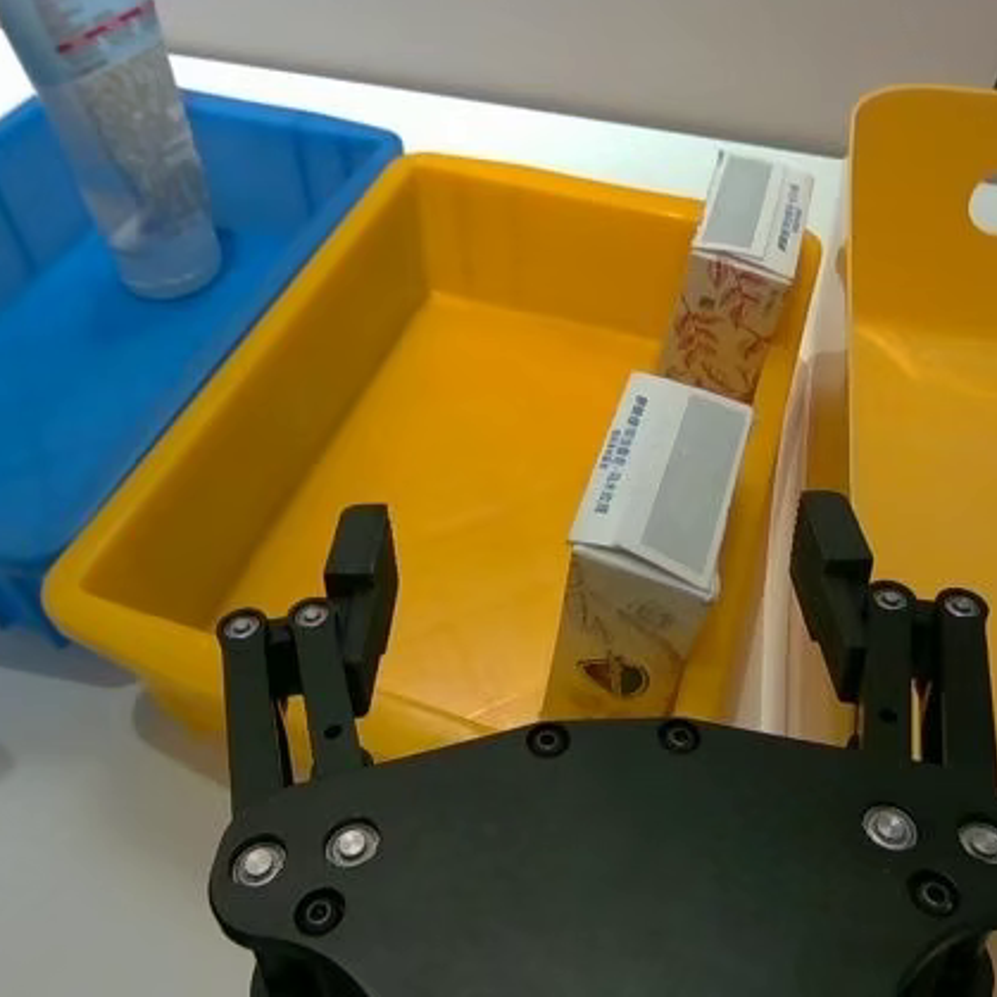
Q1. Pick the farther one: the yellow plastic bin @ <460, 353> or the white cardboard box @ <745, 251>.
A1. Between the yellow plastic bin @ <460, 353> and the white cardboard box @ <745, 251>, the one lying at greater depth is the yellow plastic bin.

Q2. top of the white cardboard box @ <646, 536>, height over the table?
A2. The top of the white cardboard box @ <646, 536> is 4.3 inches above the table.

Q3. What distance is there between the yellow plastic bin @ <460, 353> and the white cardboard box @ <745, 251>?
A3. A string stretched from the yellow plastic bin @ <460, 353> to the white cardboard box @ <745, 251> would measure 6.1 inches.

